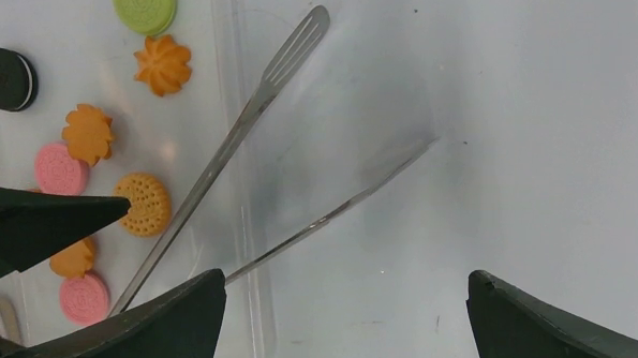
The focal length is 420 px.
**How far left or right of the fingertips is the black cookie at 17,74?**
left: 25.1 cm

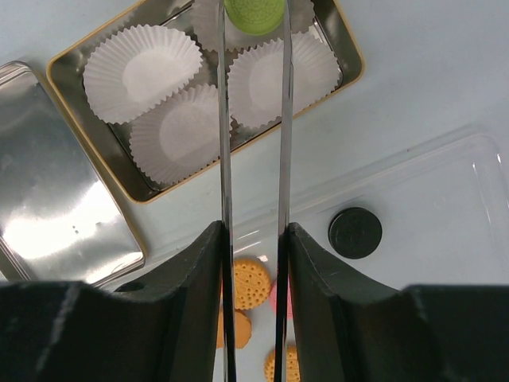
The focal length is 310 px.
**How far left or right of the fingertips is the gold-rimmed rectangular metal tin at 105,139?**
left: 11.6 cm

